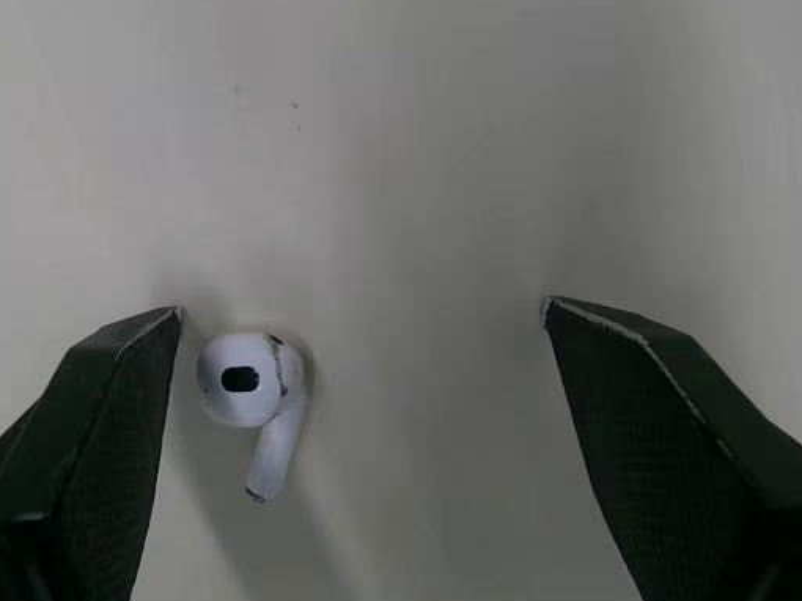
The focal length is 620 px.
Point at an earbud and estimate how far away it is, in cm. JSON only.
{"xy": [252, 384], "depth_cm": 9.7}
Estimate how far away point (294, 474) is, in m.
0.111
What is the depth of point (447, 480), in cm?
10.9
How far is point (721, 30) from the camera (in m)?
0.089
